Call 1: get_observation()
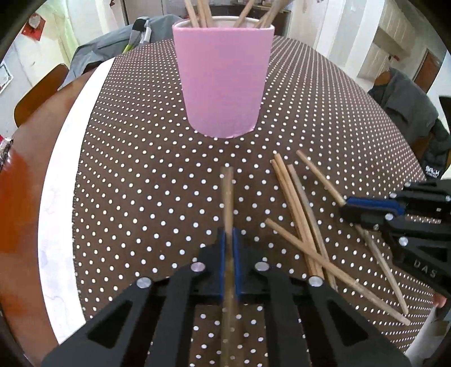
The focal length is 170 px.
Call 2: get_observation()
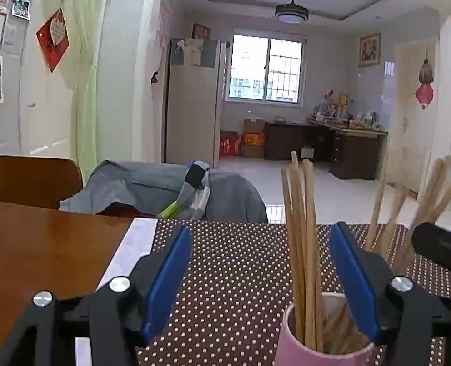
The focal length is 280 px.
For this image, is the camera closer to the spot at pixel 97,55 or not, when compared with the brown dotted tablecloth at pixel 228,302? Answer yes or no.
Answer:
no
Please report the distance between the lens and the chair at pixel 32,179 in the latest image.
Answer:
about 0.764 m
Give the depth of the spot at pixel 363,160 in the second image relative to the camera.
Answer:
about 3.450 m
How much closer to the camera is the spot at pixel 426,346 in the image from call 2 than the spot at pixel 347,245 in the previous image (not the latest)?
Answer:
0.081 m
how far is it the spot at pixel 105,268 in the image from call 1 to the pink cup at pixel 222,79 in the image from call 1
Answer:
about 0.187 m
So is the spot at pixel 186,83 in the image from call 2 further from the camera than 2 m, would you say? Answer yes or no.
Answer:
yes
